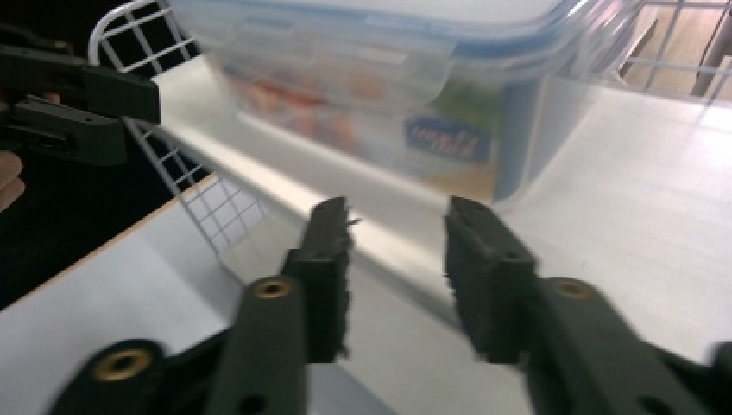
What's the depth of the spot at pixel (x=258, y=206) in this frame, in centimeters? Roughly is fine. The spot at pixel (x=258, y=206) has a depth from the camera of 46 centimeters.
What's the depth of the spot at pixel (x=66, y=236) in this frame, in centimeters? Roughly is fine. The spot at pixel (x=66, y=236) has a depth from the camera of 111 centimeters.
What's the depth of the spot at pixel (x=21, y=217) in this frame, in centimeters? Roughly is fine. The spot at pixel (x=21, y=217) has a depth from the camera of 102 centimeters.
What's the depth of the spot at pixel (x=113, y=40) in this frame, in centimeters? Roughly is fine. The spot at pixel (x=113, y=40) has a depth from the camera of 98 centimeters.
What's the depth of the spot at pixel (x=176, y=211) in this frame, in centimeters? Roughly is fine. The spot at pixel (x=176, y=211) has a depth from the camera of 49 centimeters.
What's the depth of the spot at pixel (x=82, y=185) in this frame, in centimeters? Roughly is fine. The spot at pixel (x=82, y=185) has a depth from the camera of 109 centimeters.
